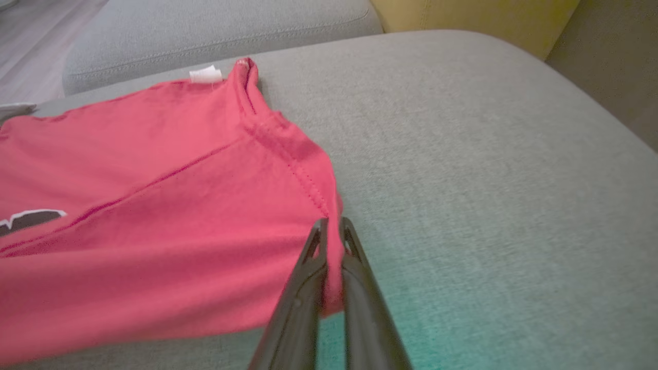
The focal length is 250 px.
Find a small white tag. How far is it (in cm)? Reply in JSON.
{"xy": [208, 75], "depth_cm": 22.6}
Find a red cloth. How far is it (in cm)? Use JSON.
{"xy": [188, 180], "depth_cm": 13.8}
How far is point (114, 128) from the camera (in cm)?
19.6
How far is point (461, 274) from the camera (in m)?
0.123
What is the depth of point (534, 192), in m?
0.150
